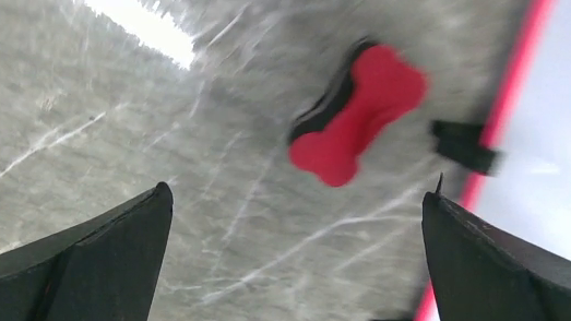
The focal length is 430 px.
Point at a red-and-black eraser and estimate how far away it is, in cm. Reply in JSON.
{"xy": [375, 88], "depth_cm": 19.5}
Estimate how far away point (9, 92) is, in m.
0.201
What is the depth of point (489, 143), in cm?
20.5
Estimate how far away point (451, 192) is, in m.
0.250
